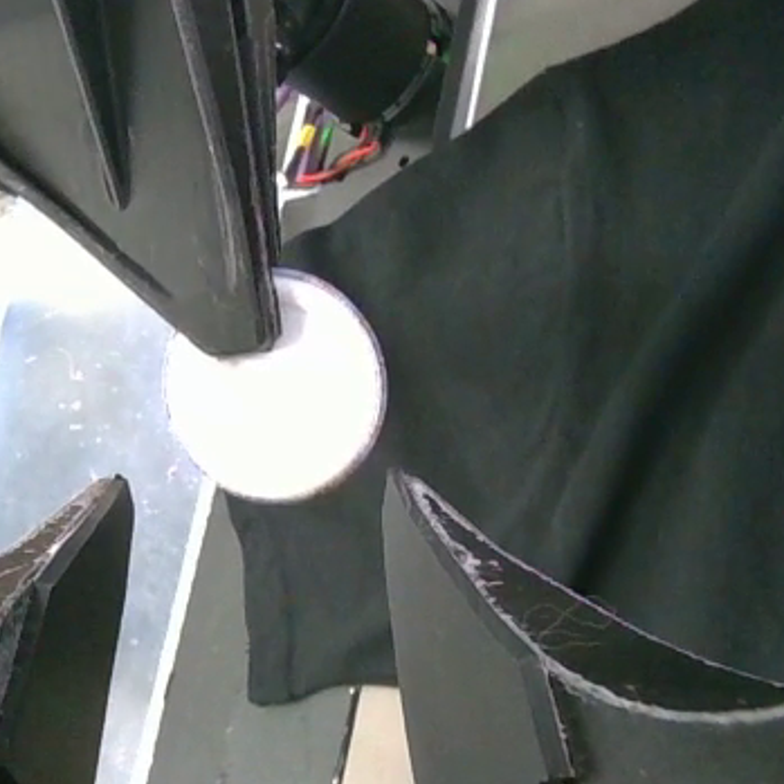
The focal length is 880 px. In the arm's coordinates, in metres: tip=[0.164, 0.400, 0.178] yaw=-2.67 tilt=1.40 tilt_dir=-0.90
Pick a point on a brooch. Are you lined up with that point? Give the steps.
Brooch: pixel (275, 414)
Going straight down, the gripper lands at: (678, 614)
Gap right in the image ≈ -0.001 m
Gap up in the image ≈ 0.017 m
Image right, in the arm's axes = (cos(yaw), sin(yaw)) = (cos(-2.67), sin(-2.67)) = (-0.891, -0.454)
Image up, in the arm's axes = (-sin(yaw), cos(yaw)) = (0.454, -0.891)
Move = gap right × image right + gap up × image up = -0.001 × (-0.891, -0.454) + 0.017 × (0.454, -0.891) = (0.009, -0.015) m
Goal = tip + move = (0.164, 0.400) + (0.009, -0.015) = (0.173, 0.385) m
Distance to move = √(0.009² + (-0.015)²) = 0.017 m
Lined up (within 0.02 m)? 0.017 < 0.02, so yes
